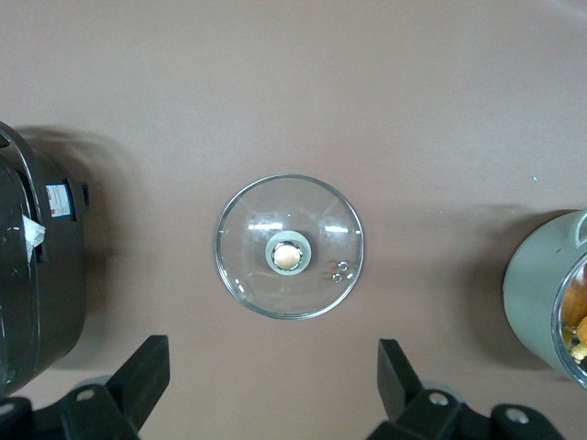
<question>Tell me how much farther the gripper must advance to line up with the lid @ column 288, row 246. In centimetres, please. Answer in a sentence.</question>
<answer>The remaining forward travel before the fingers are even with the lid @ column 288, row 246 is 35.9cm.</answer>
